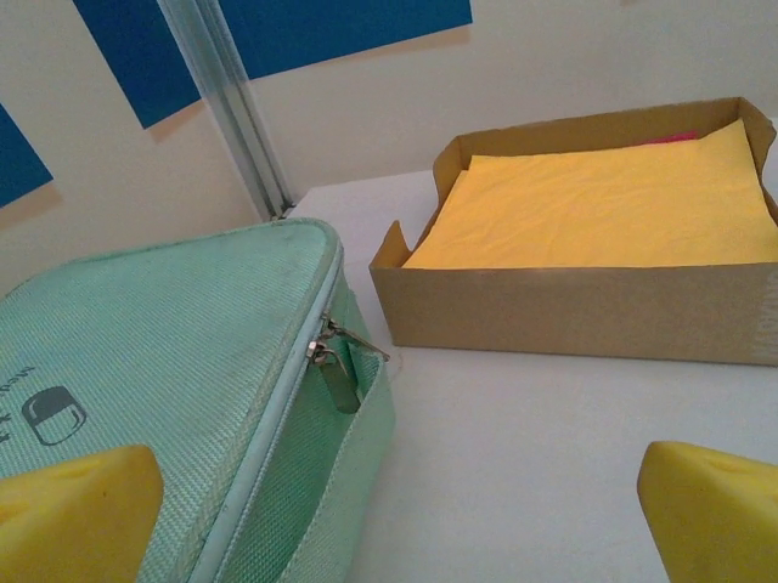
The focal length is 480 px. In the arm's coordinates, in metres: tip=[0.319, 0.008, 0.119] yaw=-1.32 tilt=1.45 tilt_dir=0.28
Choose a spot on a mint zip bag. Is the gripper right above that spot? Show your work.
Mint zip bag: pixel (159, 389)
Going straight down, the gripper lands: below the image
Error right in the image ≈ -0.096 m
Error up in the image ≈ 0.069 m
Image right, in the arm's axes = (cos(yaw), sin(yaw)) = (cos(-1.32), sin(-1.32)) = (0.248, -0.969)
Image up, in the arm's axes = (-sin(yaw), cos(yaw)) = (0.969, 0.248)
Move = error right × image right + error up × image up = -0.096 × (0.248, -0.969) + 0.069 × (0.969, 0.248) = (0.043, 0.110) m
New position = tip + move = (0.319, 0.008) + (0.043, 0.110) = (0.362, 0.118) m
Distance to move = √(0.043² + 0.110²) = 0.118 m
Lined up (within 0.02 m)? 0.118 ≥ 0.02, so no
